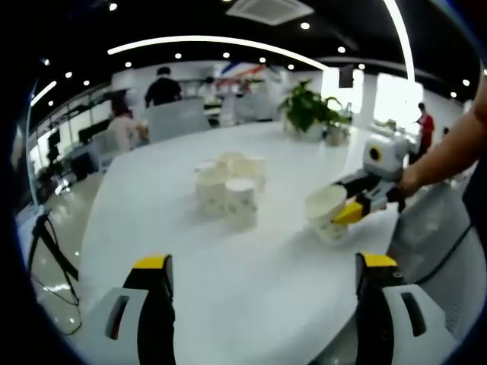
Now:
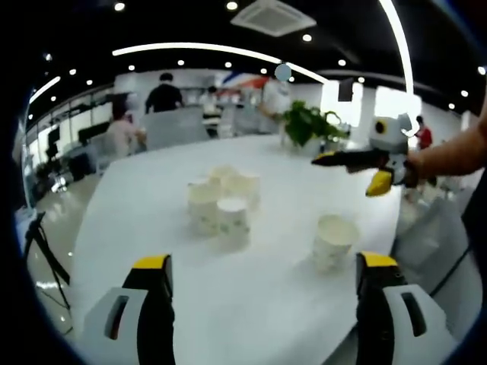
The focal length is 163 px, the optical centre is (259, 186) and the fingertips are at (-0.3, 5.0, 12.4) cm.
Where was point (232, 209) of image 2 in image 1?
[240, 188]
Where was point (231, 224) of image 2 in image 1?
[239, 204]
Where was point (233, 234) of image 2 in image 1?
[241, 214]
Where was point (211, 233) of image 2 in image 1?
[219, 214]
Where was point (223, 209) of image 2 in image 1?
[231, 189]
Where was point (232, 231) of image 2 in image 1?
[240, 211]
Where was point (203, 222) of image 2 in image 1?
[212, 204]
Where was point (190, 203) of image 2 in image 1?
[198, 186]
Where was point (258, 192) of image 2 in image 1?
[264, 174]
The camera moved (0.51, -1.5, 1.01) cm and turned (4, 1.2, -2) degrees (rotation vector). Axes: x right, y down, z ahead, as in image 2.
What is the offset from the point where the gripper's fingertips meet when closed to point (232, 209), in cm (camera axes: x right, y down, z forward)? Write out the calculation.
Match in image 1: (240, 188)
Lens distortion: small
With the camera's turn undone = (240, 188) rotated by (-4, -1.2, 2) degrees = (236, 199)
Parallax in y = 199 - 209 = -10 px
Pixels from centre = 199 - 186 = 13 px
Depth = (focal length × move down - pixels from centre × move ahead) / parallax = (163 × (-1.5) - 13 × 1.01) / (-10) = (-244.5 - 13.13) / (-10) = -257.63 / (-10) = 25.8 cm
Right of the camera = (x - centre x) × depth / focal length = (232 - 259) × 25.8 / 163 = -4.3 cm
Down from the camera = (y - centre y) × depth / focal length = (209 - 186) × 25.8 / 163 = 3.6 cm
From the fingertips = (right, down, depth) - fingertips = (-4.3, 3.6, 25.8) - (-0.3, 5.0, 12.4) = (-4.0, -1.4, 13.4) cm
Between the fingers? no
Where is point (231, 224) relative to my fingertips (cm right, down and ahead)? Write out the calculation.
Match in image 1: (239, 204)
Lens distortion: too large to triangulate
Depth by eye ≈ 25.1 cm
Right of the camera ≈ -4.4 cm
Down from the camera ≈ 6.0 cm
From the fingertips = (right, down, depth) - fingertips = (-4.4, 6.0, 25.1) - (-0.3, 5.0, 12.4) = (-4.1, 1.0, 12.7) cm
Between the fingers? no
